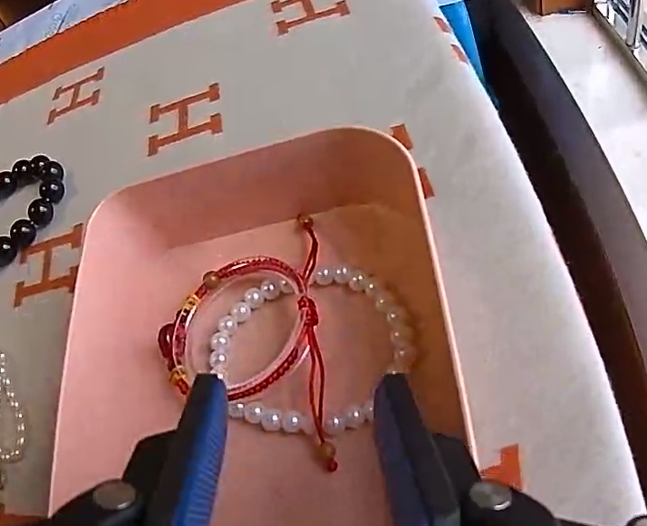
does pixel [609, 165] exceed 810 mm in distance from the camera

No

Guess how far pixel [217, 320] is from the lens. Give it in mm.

215 mm

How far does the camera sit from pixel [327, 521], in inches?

6.5 in

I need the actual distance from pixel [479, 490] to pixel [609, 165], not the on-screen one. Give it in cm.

65.2 cm

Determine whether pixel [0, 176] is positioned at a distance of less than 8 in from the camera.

No

